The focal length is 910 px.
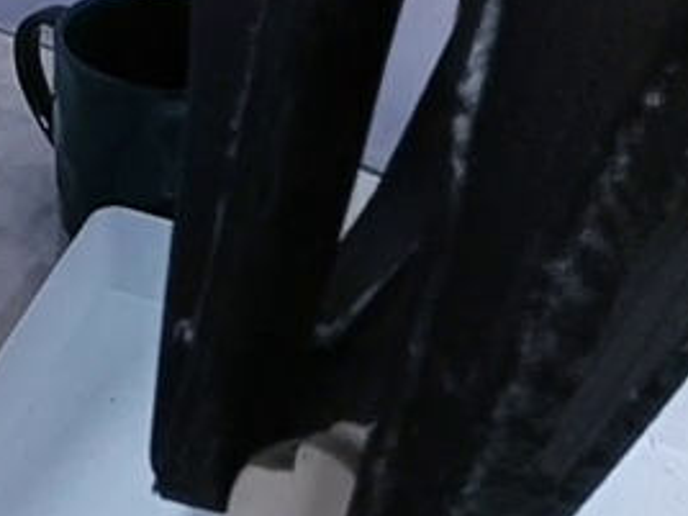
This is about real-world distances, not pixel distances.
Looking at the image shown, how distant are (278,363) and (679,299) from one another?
0.104ft

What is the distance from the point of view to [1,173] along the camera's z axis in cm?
37.2

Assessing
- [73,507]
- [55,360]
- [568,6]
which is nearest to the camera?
[568,6]

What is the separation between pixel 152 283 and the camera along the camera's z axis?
321 mm

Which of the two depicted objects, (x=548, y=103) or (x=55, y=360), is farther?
(x=55, y=360)

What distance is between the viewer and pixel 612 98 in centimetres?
4.4

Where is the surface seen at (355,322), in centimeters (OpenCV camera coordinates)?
(0.1, 0.6, 7.9)

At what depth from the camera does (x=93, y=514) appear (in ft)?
0.829

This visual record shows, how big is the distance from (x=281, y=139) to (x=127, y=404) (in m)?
0.242

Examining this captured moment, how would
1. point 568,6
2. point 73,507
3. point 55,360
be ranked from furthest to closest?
point 55,360 > point 73,507 > point 568,6

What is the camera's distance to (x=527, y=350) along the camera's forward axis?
50mm

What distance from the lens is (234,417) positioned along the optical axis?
0.069 meters

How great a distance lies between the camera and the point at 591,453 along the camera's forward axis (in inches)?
2.51

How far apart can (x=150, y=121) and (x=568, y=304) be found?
0.848 feet

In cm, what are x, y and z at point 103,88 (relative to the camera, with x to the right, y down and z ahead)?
(-7.8, -5.6, 28.8)

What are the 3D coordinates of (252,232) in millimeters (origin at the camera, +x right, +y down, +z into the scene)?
(-6, -2, 64)

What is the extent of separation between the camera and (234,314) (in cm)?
6.6

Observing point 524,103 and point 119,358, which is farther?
point 119,358

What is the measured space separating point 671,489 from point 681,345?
26.8 centimetres

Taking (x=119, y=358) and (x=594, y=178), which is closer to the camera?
(x=594, y=178)

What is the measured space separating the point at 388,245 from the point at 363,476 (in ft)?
0.095

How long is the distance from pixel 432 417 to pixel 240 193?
0.84 inches

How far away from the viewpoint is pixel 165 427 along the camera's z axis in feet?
0.228
